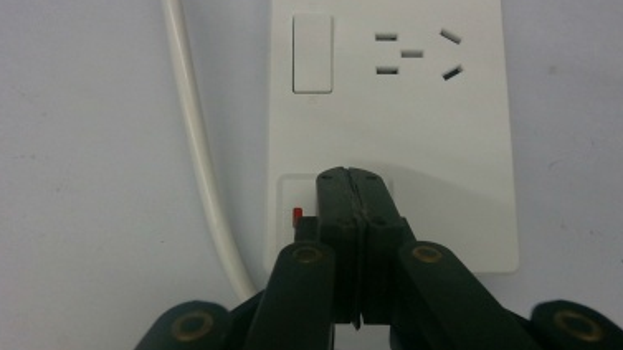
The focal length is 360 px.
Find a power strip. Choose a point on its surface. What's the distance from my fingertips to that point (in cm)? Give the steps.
Where the fingertips would meet: pixel (343, 197), depth ≈ 11.2 cm
Power strip: pixel (395, 103), depth ≈ 12.3 cm
Ahead = object depth − fingertip depth = 12.3 − 11.2 = 1.1 cm
Right of the fingertips ≈ 1.9 cm
Down from the fingertips ≈ -3.2 cm
Straight-line distance = √(ahead² + right² + down²) = √(1.1² + 1.9² + (-3.2)²) = 3.9 cm
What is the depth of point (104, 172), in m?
0.143
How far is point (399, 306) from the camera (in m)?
0.073
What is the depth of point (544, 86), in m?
0.150
